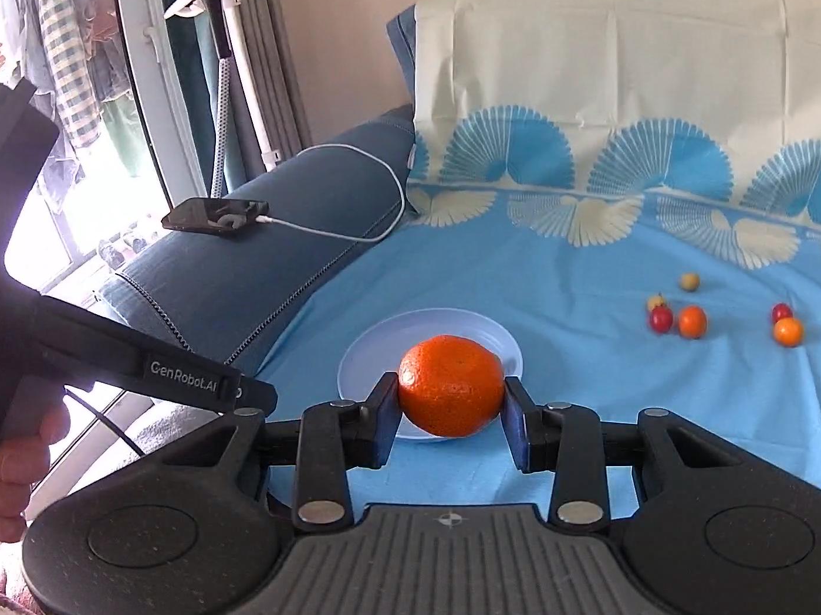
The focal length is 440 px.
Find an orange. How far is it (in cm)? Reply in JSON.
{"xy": [451, 387], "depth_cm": 12.0}
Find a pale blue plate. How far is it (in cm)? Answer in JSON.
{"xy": [376, 353], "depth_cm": 49.7}
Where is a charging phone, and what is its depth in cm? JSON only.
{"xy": [197, 216], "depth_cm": 52.0}
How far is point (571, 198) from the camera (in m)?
0.76
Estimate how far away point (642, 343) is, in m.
0.47
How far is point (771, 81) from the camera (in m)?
0.55
